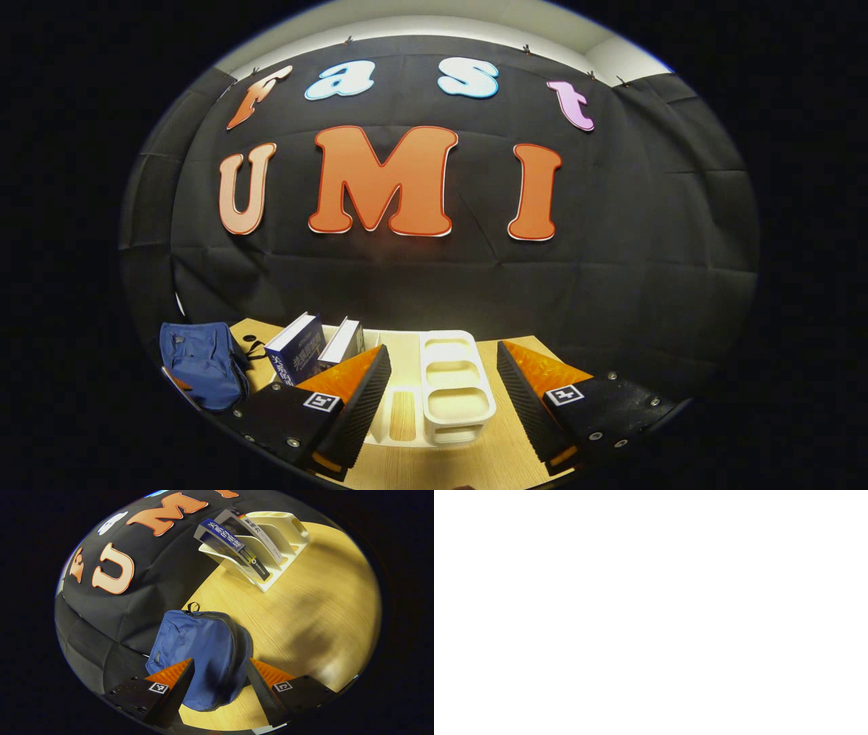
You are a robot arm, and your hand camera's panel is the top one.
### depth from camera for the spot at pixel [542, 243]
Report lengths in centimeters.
approx. 54.4 centimeters

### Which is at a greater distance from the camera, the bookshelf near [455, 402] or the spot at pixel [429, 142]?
the spot at pixel [429, 142]

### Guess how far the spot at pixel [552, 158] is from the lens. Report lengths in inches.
approx. 19.7 inches

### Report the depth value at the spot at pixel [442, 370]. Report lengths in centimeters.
approx. 29.7 centimeters

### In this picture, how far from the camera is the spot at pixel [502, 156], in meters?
approx. 0.491 meters

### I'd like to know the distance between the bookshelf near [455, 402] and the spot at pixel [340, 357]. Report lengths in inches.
approx. 6.5 inches

